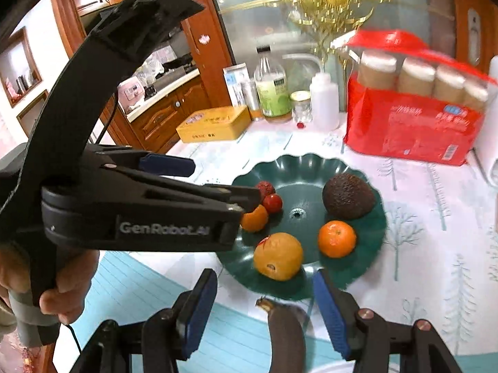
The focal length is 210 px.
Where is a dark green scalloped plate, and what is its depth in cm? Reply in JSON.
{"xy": [370, 256], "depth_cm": 22.0}
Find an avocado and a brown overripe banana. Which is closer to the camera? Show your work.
Avocado: at (348, 196), depth ≈ 24.4 cm
Brown overripe banana: at (284, 358), depth ≈ 17.0 cm
Comparison: 17.0 < 24.4
Answer: brown overripe banana
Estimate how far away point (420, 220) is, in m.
0.252
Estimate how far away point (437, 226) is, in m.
0.238
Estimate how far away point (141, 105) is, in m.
1.014
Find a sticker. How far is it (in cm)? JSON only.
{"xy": [270, 266], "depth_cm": 22.0}
